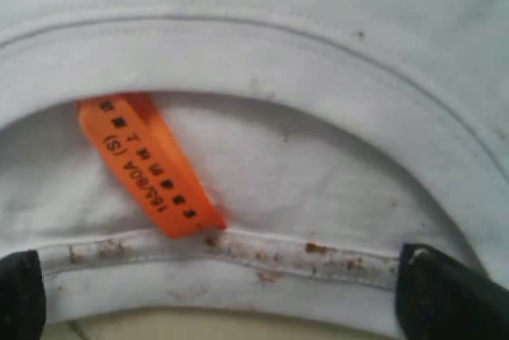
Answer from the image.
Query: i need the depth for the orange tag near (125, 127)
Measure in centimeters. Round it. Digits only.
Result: 11
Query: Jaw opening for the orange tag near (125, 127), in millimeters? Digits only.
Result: 17
